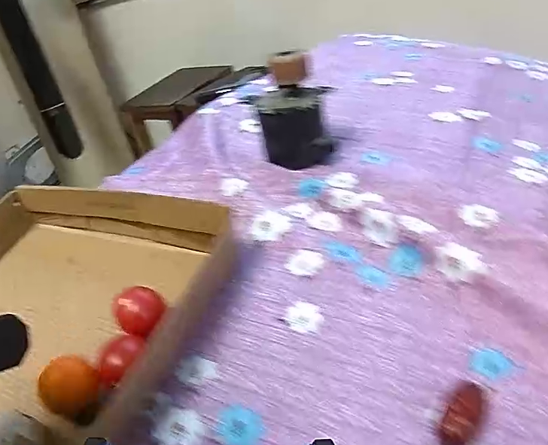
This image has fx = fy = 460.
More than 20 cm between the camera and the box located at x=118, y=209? Yes.
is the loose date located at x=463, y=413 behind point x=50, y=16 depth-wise No.
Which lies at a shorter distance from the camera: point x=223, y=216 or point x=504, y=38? Point x=223, y=216.
